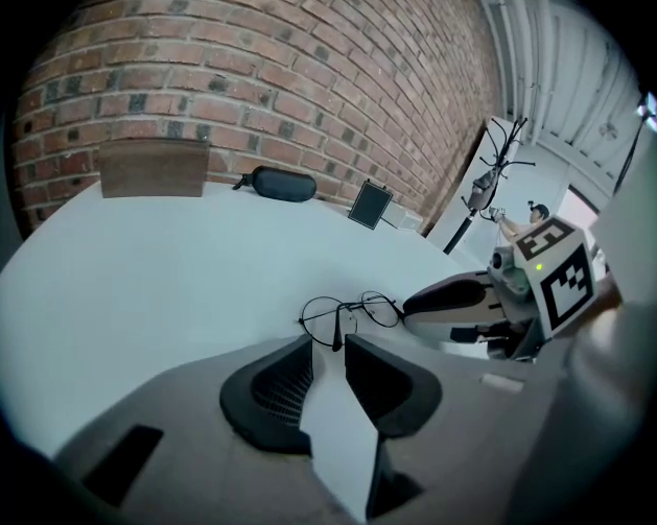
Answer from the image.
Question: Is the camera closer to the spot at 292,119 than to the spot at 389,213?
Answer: yes

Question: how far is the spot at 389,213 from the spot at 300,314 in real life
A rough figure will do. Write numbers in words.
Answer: twenty-five inches

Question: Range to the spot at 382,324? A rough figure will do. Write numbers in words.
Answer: seven inches

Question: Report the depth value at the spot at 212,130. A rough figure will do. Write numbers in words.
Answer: nine inches

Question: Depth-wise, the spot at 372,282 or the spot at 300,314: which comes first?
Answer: the spot at 300,314

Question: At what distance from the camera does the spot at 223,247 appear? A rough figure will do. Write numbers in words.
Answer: seven inches

